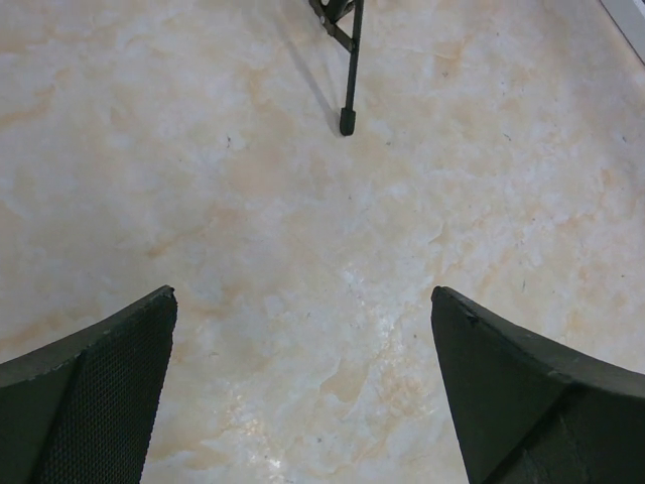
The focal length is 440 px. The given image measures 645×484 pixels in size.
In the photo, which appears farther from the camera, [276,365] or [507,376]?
[276,365]

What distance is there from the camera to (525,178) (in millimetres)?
423

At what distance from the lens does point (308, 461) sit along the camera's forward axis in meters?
0.310

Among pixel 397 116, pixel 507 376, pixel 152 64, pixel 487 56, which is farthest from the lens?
pixel 487 56

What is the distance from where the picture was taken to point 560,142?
447 mm

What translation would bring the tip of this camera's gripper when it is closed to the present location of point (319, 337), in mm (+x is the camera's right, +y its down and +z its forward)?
(4, 53, 180)

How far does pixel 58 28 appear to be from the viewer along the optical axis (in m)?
0.309

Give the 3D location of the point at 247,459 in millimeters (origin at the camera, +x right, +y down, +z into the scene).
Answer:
(-52, 150, 297)

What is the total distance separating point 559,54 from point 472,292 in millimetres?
288

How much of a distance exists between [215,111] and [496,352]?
29.4 centimetres

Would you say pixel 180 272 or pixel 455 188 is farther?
pixel 455 188

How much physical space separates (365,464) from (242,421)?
9.9 centimetres

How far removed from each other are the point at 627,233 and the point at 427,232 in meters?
0.234

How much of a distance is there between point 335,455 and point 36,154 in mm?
299

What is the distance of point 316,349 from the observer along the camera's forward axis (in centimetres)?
32.7

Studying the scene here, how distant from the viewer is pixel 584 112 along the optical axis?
46.7 cm

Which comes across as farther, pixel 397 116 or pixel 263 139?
pixel 397 116

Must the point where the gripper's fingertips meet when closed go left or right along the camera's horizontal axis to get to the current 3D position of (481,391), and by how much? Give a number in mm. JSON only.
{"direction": "right", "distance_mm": 45}

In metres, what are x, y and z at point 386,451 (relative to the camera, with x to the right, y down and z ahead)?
(0.048, 0.158, 0.330)

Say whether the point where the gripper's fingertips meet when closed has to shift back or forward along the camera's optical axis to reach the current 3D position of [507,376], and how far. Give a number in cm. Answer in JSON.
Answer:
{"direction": "back", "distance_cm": 5.4}

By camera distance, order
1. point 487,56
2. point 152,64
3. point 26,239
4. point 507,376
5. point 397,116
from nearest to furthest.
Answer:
point 507,376
point 26,239
point 152,64
point 397,116
point 487,56

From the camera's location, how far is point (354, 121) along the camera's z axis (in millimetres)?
356

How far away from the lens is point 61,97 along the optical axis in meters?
0.301

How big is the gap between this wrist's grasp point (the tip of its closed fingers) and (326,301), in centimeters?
18.9

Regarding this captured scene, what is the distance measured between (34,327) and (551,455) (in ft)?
0.974

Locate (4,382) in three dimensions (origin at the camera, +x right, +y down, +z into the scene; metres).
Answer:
(-0.051, 0.023, 0.067)

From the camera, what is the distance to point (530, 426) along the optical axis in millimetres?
85
